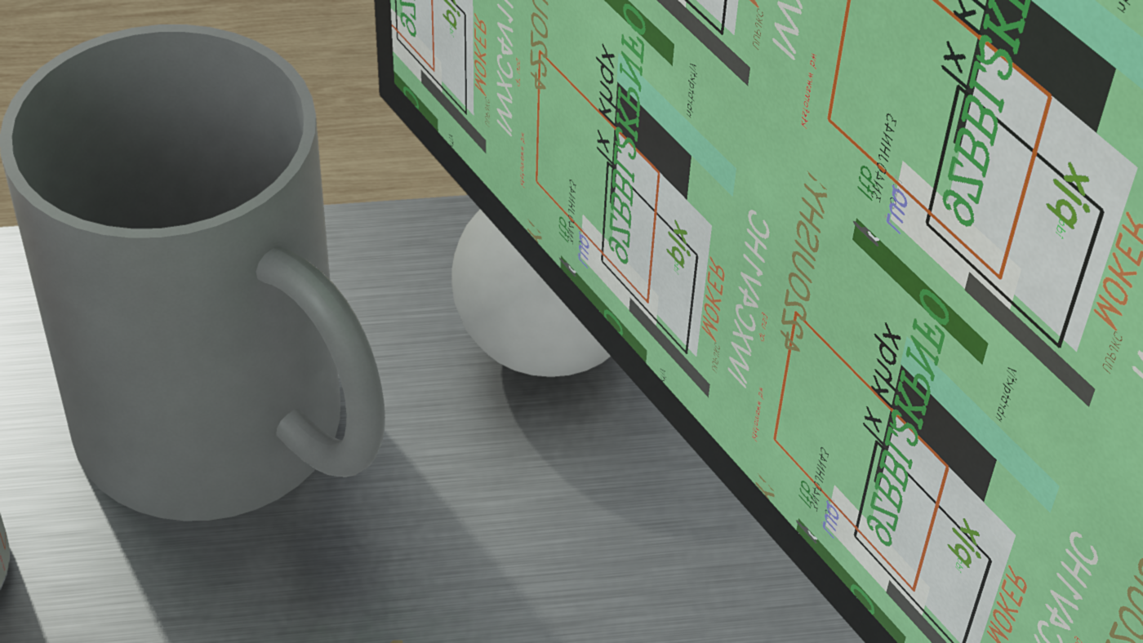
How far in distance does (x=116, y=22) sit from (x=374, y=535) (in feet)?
4.24

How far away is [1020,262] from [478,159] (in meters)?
0.18

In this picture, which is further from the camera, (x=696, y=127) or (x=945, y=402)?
(x=696, y=127)

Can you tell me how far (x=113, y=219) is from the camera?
57.6 cm

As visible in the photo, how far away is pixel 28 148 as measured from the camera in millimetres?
525

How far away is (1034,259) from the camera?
29.9 cm

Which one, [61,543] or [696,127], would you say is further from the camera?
[61,543]

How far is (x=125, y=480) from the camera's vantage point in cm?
56.4

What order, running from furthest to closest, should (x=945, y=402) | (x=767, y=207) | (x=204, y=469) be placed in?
(x=204, y=469) > (x=767, y=207) > (x=945, y=402)

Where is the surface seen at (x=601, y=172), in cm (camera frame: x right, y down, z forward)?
(0.6, -3.0, 41.1)

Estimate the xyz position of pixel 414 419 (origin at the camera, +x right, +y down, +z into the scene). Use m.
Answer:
(-0.046, 0.029, 0.599)

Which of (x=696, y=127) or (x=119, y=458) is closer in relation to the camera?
(x=696, y=127)

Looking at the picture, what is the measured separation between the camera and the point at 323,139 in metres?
1.68

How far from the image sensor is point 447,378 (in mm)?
610

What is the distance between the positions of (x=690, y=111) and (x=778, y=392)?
2.23 inches

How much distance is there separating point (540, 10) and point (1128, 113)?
0.526 ft

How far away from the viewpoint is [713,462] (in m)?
0.42

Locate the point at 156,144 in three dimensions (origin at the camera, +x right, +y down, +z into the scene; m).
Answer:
(-0.115, -0.049, 0.565)

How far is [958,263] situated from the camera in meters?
0.32

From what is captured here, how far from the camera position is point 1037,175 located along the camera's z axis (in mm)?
291

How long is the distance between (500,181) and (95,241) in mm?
105

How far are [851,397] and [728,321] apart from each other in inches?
1.46

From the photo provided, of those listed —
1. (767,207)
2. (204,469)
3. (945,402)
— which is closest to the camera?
(945,402)
